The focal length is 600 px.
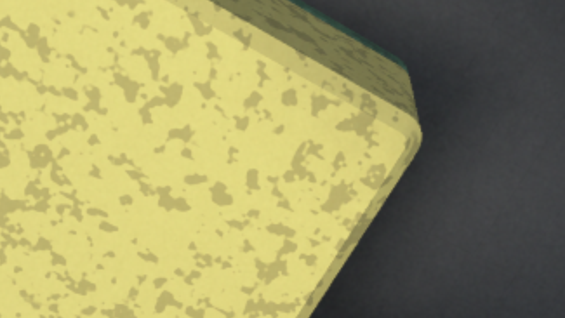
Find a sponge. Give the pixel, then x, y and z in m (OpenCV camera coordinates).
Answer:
(72,164), at (-0.025, 0.001, 0.079)

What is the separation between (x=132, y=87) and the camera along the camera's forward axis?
74 millimetres

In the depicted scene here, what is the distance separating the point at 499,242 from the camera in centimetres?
11.5

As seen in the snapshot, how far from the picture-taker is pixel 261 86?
0.236ft

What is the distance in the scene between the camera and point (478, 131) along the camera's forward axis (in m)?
0.108

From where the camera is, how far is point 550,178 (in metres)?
0.109
